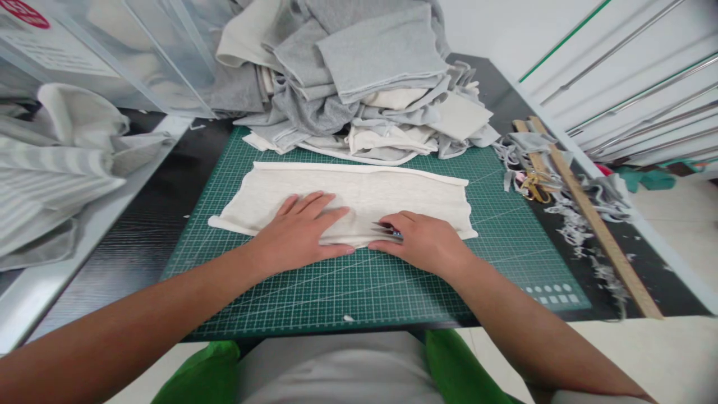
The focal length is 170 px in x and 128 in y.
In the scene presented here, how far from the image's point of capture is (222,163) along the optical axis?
12.18 inches

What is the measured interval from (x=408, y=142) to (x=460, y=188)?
0.531ft

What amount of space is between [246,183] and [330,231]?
0.17 m

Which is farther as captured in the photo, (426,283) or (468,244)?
(468,244)

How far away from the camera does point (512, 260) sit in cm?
29.1

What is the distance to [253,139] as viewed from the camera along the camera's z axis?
34.2 centimetres

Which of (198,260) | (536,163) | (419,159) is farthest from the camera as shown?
(536,163)

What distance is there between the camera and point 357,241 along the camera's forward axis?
26.5cm

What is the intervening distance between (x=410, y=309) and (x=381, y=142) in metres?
0.37

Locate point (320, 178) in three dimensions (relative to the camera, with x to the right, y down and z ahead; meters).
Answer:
(-0.064, -0.055, 0.315)

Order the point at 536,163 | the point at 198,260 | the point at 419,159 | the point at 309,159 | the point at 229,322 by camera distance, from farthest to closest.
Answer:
the point at 536,163
the point at 419,159
the point at 309,159
the point at 198,260
the point at 229,322

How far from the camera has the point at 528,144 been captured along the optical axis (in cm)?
43.1

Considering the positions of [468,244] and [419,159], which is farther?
[419,159]

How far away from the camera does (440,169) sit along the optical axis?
378 millimetres

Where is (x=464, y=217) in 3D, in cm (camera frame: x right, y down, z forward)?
(19.9, 4.0, 31.4)

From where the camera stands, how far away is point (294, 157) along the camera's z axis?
13.32 inches

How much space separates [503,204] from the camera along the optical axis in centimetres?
35.1

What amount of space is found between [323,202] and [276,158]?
16.2 cm

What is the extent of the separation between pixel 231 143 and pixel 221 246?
0.842 ft

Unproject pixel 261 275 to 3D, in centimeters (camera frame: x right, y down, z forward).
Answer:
(-10.1, 10.8, 18.7)

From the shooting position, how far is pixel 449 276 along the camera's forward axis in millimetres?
201

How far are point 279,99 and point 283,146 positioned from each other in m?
0.10
